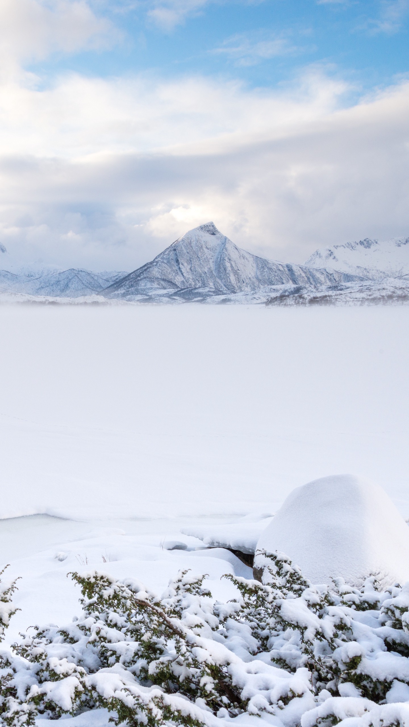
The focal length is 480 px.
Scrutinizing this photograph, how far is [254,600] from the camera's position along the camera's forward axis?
2.60 meters

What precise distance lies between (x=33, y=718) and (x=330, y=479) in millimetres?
3683

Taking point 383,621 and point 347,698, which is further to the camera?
point 383,621

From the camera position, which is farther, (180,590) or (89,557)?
(89,557)

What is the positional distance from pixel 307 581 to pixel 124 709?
1.22 metres

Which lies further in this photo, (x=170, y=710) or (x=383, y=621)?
(x=383, y=621)

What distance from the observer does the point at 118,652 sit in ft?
6.66

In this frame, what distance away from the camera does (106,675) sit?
70.6 inches

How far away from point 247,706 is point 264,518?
221 inches

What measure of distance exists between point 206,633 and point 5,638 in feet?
6.32

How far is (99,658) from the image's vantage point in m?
2.10

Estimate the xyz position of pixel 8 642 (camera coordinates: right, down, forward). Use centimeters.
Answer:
(-132, 188, 322)

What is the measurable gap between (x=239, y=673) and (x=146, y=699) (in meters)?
0.44

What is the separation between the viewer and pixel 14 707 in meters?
1.72

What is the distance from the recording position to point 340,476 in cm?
486

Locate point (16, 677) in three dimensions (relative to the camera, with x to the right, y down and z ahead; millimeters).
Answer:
(-758, 1267, 1925)

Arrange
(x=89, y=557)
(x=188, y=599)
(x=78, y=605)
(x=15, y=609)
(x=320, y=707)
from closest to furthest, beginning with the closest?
(x=320, y=707) < (x=15, y=609) < (x=188, y=599) < (x=78, y=605) < (x=89, y=557)

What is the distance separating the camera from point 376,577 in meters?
3.64

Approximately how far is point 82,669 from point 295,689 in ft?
2.71

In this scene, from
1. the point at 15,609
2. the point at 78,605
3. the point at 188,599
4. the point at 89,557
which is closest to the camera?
the point at 15,609

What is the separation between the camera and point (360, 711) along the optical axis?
5.24 feet

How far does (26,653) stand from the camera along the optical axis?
2.02 m

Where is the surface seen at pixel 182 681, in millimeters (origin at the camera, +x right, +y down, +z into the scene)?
(-87, 1239, 1860)
